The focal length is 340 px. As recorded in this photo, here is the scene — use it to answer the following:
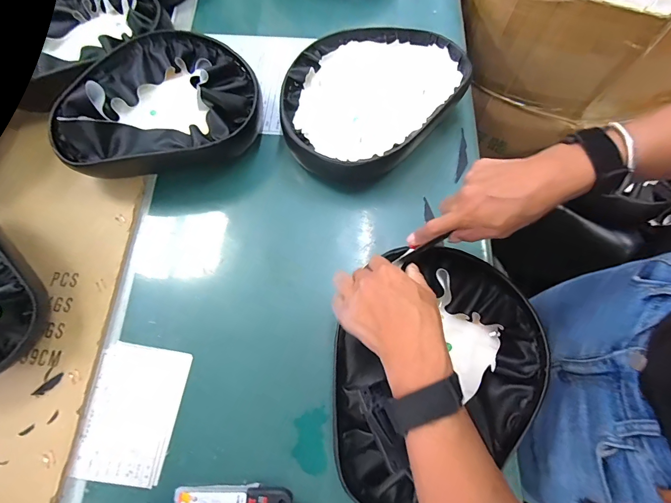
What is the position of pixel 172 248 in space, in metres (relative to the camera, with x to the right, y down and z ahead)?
(-0.232, -0.005, 0.491)

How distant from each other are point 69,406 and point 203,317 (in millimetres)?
183

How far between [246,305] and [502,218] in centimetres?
32.9

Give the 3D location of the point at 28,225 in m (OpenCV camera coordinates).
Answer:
(-0.443, -0.038, 0.496)

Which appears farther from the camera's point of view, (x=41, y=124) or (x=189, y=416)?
(x=41, y=124)

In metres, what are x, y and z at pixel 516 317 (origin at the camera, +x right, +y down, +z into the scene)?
(0.208, 0.076, 0.395)

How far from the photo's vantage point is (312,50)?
514 millimetres

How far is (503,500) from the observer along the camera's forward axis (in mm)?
227

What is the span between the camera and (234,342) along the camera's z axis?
17.73 inches

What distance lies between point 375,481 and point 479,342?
0.598 feet

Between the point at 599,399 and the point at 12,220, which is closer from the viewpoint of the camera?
the point at 599,399

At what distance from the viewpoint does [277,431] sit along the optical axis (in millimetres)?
414

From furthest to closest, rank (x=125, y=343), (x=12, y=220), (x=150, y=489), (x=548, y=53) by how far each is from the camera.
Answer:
(x=548, y=53) → (x=12, y=220) → (x=125, y=343) → (x=150, y=489)

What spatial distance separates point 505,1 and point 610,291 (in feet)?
1.80

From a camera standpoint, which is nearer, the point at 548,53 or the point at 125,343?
the point at 125,343

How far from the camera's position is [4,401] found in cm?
41.5

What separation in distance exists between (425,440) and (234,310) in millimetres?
300

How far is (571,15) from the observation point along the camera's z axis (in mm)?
589

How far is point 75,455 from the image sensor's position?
406mm

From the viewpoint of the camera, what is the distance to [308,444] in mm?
410

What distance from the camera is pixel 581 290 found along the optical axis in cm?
46.7

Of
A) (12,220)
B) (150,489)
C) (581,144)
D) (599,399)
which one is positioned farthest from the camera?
(12,220)

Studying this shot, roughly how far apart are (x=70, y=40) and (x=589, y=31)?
2.895ft
